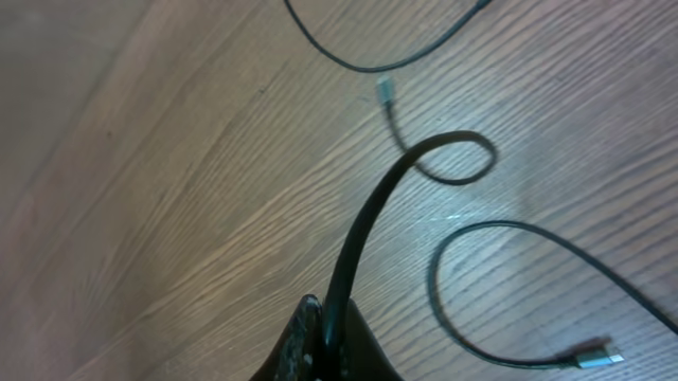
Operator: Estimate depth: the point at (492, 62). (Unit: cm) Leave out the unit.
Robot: 29.7
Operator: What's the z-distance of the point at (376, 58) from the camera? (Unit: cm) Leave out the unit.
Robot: 34.6
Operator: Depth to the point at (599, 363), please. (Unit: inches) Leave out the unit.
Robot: 10.2
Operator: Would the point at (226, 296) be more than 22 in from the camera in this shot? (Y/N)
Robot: N
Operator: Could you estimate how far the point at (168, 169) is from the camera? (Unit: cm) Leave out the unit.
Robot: 49.1
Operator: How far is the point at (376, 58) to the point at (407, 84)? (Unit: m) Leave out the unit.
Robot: 0.044
